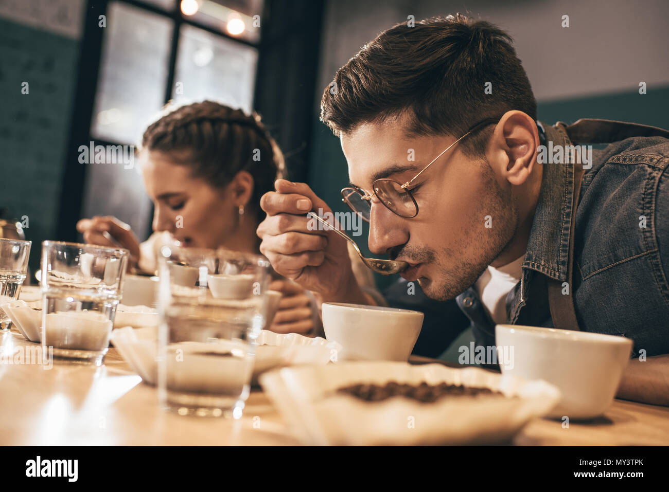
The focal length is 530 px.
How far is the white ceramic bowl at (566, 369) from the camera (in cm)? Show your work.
Edge pixels: (496, 348), (629, 361)
Real size ≈ 13.9 cm
Size in pixels = √((629 - 496)² + (361 - 348)²) = 134 px
Distance from the camera = focal length · real size / size in pixels = 530 · 13.9 / 134 = 55.0 cm
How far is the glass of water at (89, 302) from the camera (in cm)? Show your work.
Edge pixels: (84, 244), (84, 360)
Real size ≈ 14.0 cm
Size in pixels = 360 - 244 = 116 px
Distance from the camera = focal length · real size / size in pixels = 530 · 14.0 / 116 = 64.0 cm
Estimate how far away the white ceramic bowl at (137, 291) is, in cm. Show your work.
Edge pixels: (122, 288), (157, 291)
Real size ≈ 7.9 cm
Size in pixels = √((157 - 122)² + (291 - 288)²) = 35 px
Distance from the camera = focal length · real size / size in pixels = 530 · 7.9 / 35 = 119.6 cm
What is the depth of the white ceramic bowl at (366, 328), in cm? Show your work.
Edge pixels: (321, 320), (420, 330)
Real size ≈ 14.2 cm
Size in pixels = √((420 - 321)² + (330 - 320)²) = 100 px
Distance from the camera = focal length · real size / size in pixels = 530 · 14.2 / 100 = 75.3 cm
